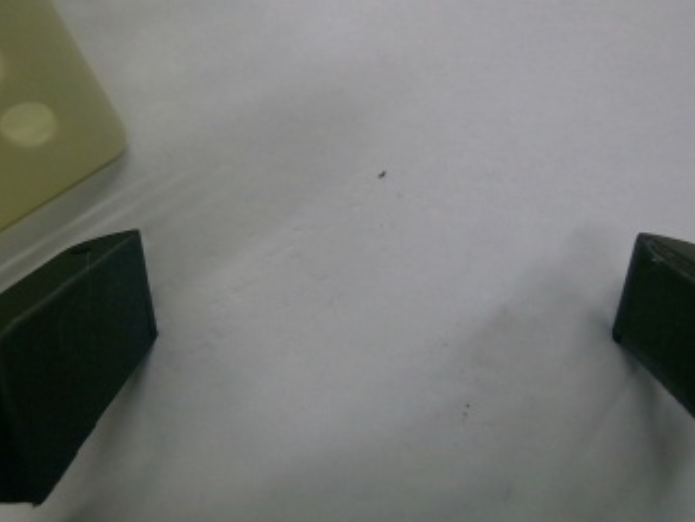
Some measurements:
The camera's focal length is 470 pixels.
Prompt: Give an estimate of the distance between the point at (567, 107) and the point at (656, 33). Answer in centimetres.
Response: 4.1 cm

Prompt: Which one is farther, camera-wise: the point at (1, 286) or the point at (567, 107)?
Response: The point at (567, 107)

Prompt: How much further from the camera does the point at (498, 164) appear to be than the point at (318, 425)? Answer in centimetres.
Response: 2.4 cm

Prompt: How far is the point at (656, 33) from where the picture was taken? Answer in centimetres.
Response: 13.1 cm

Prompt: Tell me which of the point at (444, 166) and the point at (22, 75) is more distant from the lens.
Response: The point at (444, 166)

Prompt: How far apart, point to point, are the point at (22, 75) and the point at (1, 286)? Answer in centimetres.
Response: 4.5 cm

